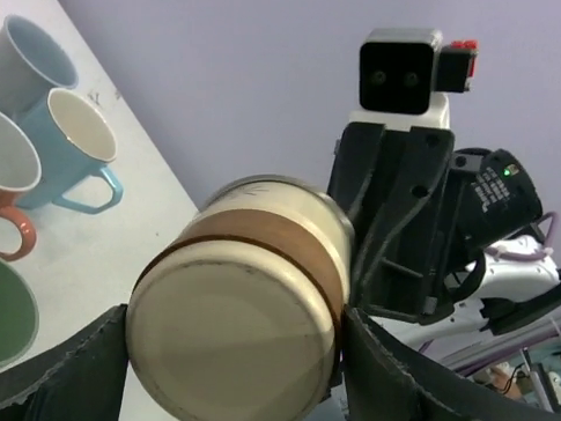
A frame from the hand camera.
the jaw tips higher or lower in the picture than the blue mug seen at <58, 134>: lower
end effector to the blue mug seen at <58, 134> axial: 0.27 m
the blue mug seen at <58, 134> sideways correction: left 0.17 m
